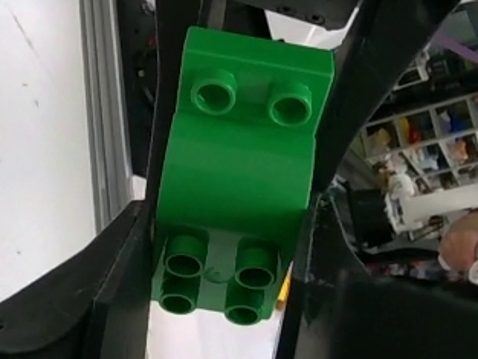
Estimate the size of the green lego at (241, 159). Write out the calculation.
Real size ≈ 6.4 cm
Edges: (215, 309), (262, 40)
Apparent size = √((262 - 215)² + (309 - 40)²) = 273 px
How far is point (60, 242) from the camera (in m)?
0.420
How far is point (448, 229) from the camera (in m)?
1.092
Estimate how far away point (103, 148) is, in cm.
49.7
